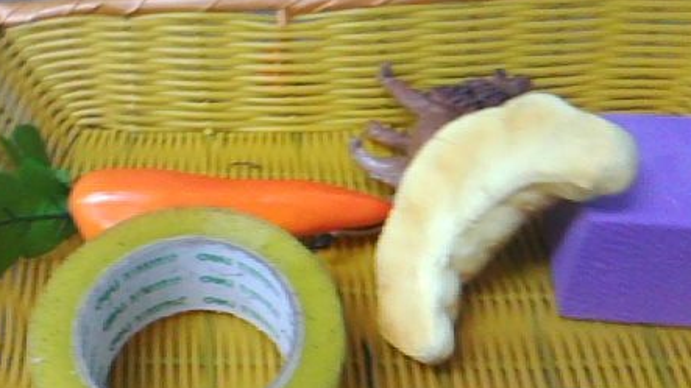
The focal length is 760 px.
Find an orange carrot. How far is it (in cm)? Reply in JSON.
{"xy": [108, 195], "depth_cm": 33.0}
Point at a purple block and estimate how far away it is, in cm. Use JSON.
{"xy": [655, 253], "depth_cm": 28.8}
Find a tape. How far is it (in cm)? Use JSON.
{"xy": [153, 268], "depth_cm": 30.3}
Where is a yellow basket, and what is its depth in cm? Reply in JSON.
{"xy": [226, 78], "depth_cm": 39.2}
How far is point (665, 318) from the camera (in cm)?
31.5
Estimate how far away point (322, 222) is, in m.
0.338
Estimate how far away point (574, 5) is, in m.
0.372
